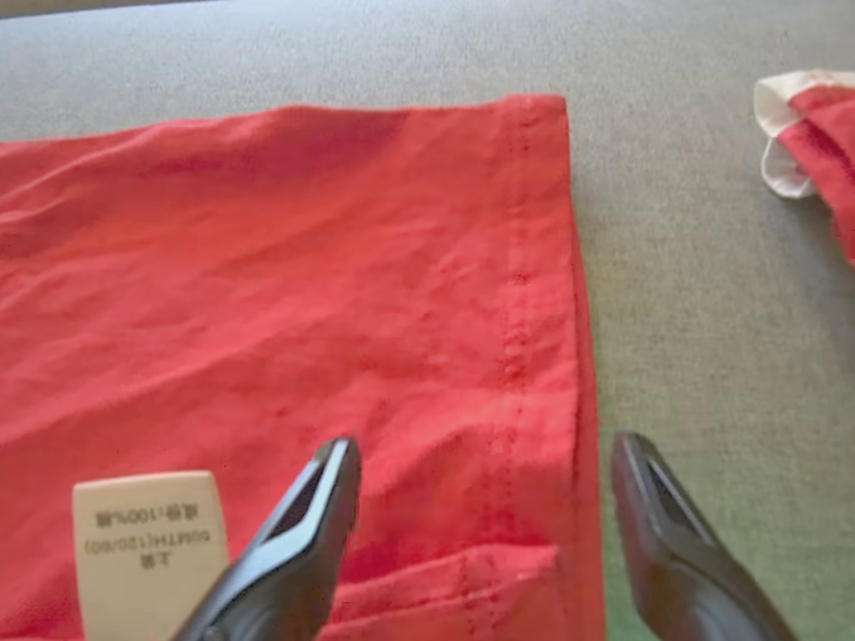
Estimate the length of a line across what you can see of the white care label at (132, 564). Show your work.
True size ≈ 2.7 cm
Endpoints: (77, 572), (227, 553)
Apparent size = sqrt((227 - 77)^2 + (572 - 553)^2) = 151 px
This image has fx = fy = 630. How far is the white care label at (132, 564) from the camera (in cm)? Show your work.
Depth = focal length * true size / apparent size = 630 * 2.7 / 151 = 11.3 cm
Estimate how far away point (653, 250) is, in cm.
17.9
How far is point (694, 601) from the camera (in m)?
0.074
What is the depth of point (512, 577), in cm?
11.5
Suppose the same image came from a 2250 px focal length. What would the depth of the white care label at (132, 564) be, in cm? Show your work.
Depth = focal length * true size / apparent size = 2250 * 2.7 / 151 = 40.2 cm
